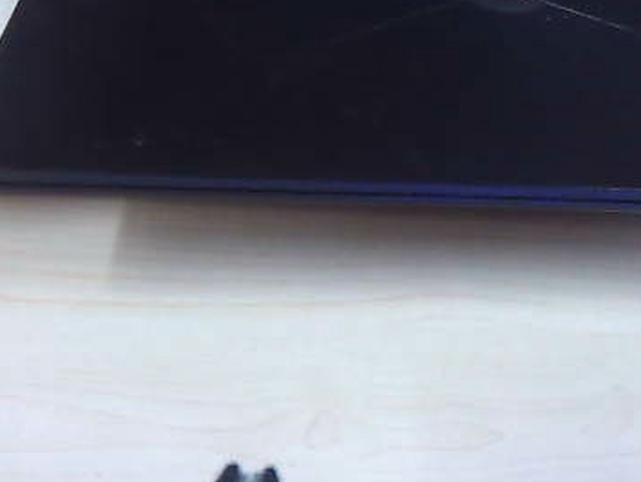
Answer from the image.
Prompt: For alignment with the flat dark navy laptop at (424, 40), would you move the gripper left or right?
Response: Right!

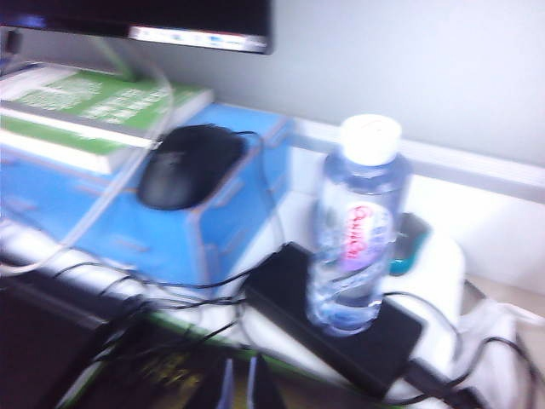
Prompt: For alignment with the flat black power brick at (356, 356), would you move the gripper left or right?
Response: Right!

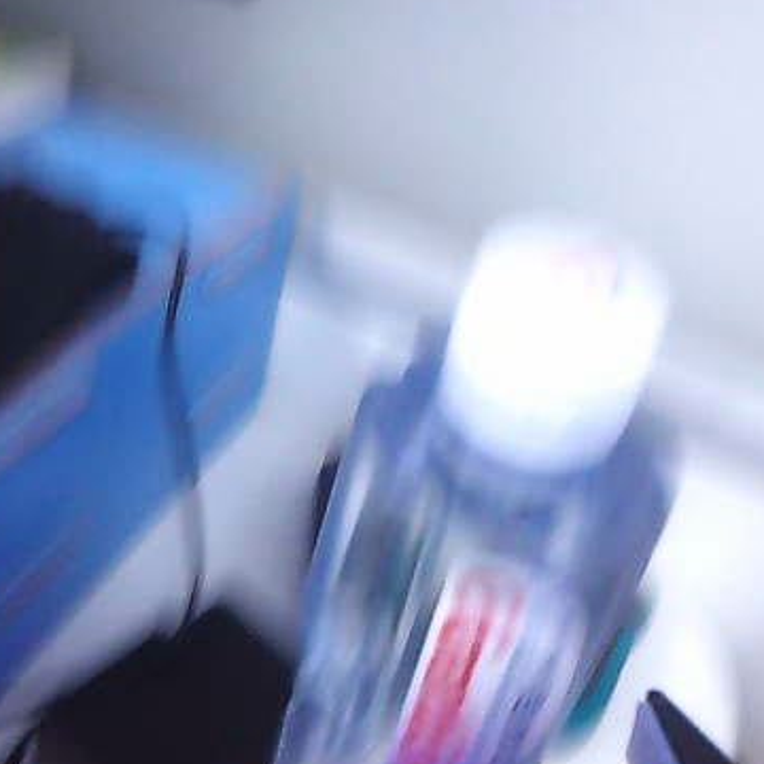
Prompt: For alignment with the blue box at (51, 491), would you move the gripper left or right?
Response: Left!

